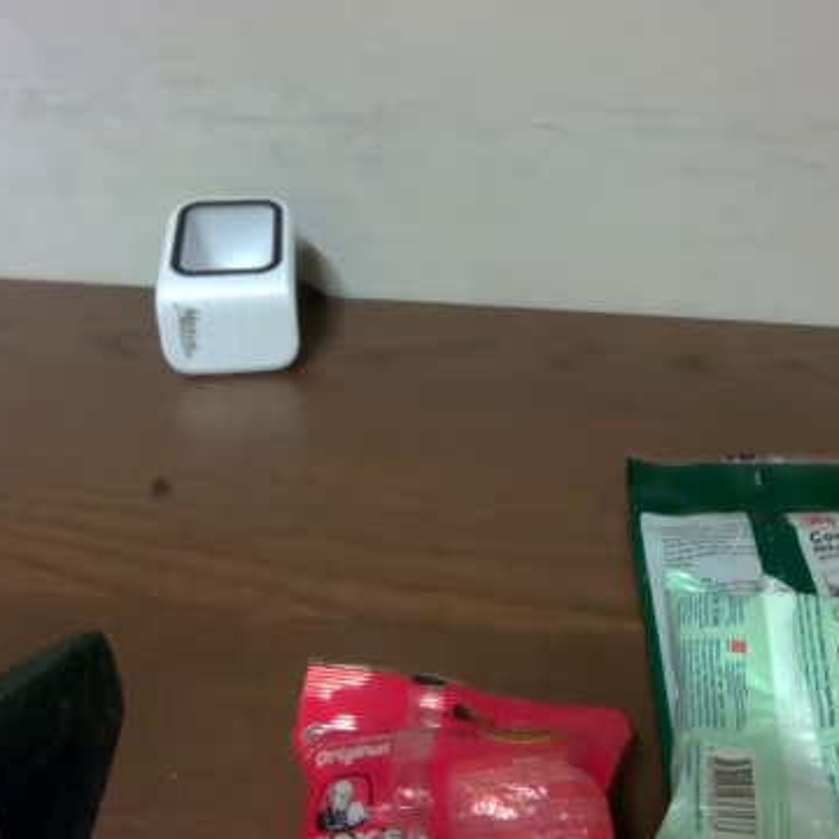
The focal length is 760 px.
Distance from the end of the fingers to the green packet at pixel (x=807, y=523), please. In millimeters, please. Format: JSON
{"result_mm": 301}

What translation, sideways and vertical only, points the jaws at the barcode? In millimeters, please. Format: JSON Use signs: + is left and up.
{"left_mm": -76, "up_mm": -128}

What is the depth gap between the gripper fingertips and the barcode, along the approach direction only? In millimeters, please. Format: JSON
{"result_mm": 97}

